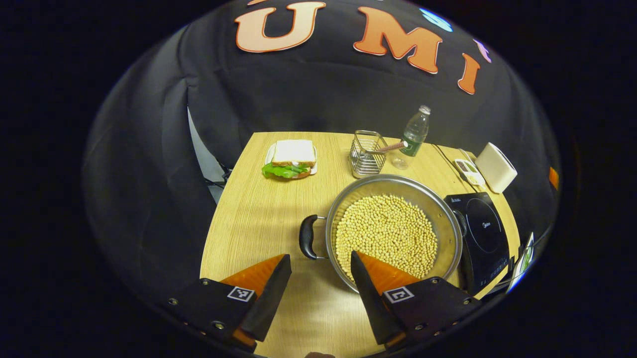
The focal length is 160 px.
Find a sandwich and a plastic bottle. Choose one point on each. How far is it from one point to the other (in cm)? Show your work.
Sandwich: at (292, 162), depth ≈ 35.1 cm
Plastic bottle: at (416, 130), depth ≈ 33.0 cm
Offset in the image plane ≈ 32.4 cm
Depth offset = 35.1 - 33.0 = 2.1 cm
Straight-line distance = √(offset in the image plane² + depth offset²) = √(32.4² + 2.1²) = 32.5 cm
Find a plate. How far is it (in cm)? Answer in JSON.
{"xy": [312, 172], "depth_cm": 38.3}
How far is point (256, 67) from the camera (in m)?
0.389
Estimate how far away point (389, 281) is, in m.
0.081
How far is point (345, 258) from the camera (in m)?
0.233
